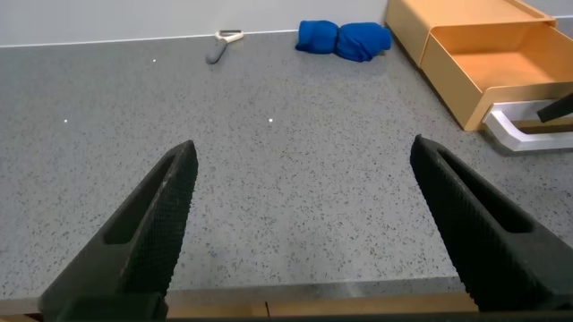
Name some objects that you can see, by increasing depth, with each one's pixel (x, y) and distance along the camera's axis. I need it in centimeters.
- wooden drawer box: [477, 55]; 50.7 cm
- blue cloth: [357, 42]; 51.7 cm
- gray vegetable peeler: [224, 38]; 59.1 cm

